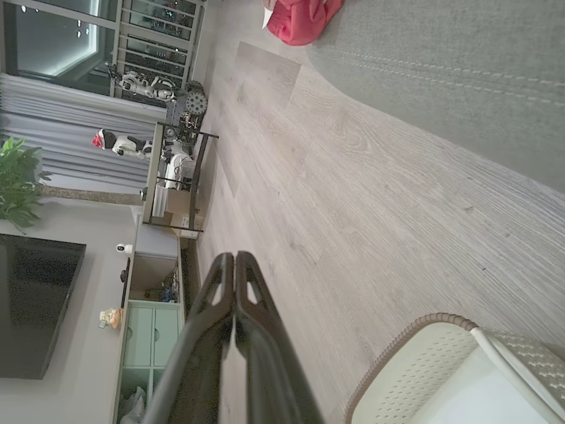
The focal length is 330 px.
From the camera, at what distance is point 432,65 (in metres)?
0.220

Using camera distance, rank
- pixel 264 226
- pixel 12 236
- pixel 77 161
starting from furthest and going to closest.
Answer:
pixel 77 161 > pixel 12 236 > pixel 264 226

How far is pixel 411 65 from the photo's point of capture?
9.37 inches

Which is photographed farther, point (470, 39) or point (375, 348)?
point (375, 348)

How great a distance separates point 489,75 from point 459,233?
452 mm

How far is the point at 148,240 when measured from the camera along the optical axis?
2.390 meters

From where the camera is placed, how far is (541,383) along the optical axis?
0.344 m

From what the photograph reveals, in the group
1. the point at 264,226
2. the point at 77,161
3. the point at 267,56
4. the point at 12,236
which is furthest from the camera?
the point at 77,161

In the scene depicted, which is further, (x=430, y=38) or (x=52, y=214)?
(x=52, y=214)

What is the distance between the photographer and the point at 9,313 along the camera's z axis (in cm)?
192.0

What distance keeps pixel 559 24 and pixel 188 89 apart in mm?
3575

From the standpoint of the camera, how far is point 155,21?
3380 mm

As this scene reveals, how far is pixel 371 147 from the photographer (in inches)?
32.10

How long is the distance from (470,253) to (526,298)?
0.099 metres

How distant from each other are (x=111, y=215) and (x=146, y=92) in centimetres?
127.8

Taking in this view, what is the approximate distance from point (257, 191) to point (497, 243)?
1.067m

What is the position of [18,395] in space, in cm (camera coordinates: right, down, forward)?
(-142.7, 100.8, 159.1)

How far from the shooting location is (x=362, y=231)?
0.807m

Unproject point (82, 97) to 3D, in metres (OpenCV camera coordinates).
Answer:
(-2.178, -1.262, 3.328)

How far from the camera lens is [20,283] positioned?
214.1cm

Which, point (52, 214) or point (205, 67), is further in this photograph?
point (205, 67)

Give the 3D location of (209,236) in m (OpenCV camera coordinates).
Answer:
(-0.506, 0.172, 2.265)

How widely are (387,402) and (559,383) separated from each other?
0.226 m
